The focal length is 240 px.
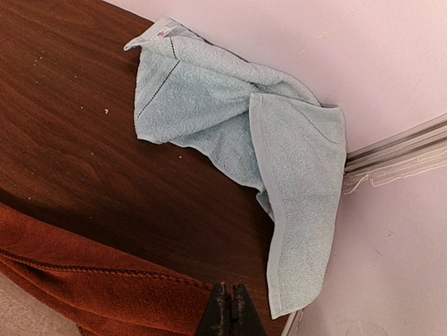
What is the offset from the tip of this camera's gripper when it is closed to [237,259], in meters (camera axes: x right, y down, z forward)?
(0.011, 0.056, 0.176)

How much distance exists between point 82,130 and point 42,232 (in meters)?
0.12

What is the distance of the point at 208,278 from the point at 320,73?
292 millimetres

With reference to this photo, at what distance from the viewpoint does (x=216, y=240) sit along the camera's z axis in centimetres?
26.5

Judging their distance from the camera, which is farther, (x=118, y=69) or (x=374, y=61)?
(x=118, y=69)

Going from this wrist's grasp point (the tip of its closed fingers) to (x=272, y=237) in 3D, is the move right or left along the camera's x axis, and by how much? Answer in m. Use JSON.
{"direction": "right", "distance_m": 0.053}

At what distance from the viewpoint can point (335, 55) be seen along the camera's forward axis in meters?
0.25

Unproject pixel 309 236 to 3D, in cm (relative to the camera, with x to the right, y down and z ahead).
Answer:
(11.1, 9.3, 29.5)

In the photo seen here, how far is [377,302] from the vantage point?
0.23 metres

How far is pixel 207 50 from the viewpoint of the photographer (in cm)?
26.2

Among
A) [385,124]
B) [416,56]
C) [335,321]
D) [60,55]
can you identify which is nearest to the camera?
[416,56]

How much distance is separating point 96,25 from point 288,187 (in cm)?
35.5

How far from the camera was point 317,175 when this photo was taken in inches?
12.25

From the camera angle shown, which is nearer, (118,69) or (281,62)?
(118,69)

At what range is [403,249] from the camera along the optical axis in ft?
0.78

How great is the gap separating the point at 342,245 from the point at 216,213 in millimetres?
223

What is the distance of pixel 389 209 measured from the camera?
292 millimetres

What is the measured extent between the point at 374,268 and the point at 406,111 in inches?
8.76

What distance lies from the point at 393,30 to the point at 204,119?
243mm

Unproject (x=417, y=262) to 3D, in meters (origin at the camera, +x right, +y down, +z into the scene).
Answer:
(0.235, 0.117, 0.209)

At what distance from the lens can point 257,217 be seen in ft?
0.95

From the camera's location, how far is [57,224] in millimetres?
202

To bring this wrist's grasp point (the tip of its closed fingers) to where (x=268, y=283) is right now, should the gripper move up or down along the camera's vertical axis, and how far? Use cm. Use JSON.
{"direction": "down", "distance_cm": 9.3}

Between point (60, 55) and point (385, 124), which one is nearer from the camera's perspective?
point (60, 55)

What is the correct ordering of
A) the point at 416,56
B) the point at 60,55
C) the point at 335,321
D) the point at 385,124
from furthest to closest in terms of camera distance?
the point at 385,124 > the point at 335,321 > the point at 60,55 > the point at 416,56

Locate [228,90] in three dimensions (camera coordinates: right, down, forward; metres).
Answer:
(0.001, -0.098, 0.297)

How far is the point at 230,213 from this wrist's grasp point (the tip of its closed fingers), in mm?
187
